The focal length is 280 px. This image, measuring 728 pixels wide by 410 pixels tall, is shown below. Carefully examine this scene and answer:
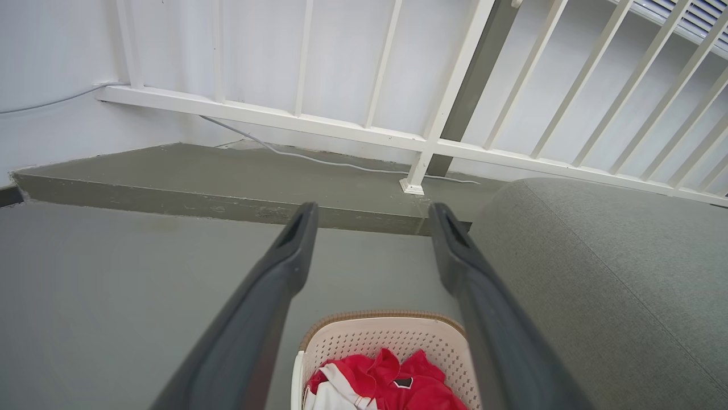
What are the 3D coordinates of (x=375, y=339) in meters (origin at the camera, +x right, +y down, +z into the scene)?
(0.022, 0.252, 0.485)

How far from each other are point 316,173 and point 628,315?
77.2 cm

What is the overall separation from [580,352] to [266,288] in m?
0.521

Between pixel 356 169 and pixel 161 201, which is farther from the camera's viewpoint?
pixel 356 169

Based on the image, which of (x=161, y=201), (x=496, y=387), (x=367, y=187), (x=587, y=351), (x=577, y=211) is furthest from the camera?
(x=367, y=187)

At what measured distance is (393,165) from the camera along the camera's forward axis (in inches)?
41.86

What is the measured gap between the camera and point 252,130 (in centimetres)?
93.4

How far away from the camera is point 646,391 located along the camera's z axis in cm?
31.7

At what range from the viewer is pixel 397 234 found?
2.773 ft

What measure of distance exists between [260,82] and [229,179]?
358mm

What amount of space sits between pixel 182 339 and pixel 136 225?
0.336 meters

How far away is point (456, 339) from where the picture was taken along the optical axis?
469 mm

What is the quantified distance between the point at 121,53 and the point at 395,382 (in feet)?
2.972

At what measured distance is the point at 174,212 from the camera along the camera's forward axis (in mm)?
700

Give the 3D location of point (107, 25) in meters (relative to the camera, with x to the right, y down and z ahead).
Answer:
(-0.565, -0.377, 0.580)

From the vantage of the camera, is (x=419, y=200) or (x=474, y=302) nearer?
(x=474, y=302)

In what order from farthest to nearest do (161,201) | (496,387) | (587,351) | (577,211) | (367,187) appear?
(367,187) → (161,201) → (577,211) → (587,351) → (496,387)

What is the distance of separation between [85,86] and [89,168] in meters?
0.196

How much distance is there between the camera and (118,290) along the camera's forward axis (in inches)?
20.58

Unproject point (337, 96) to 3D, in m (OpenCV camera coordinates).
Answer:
(-0.089, -0.348, 0.971)

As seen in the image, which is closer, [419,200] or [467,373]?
[467,373]

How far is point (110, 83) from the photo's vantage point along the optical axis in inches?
25.13

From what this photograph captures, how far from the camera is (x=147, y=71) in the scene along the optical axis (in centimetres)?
67.9
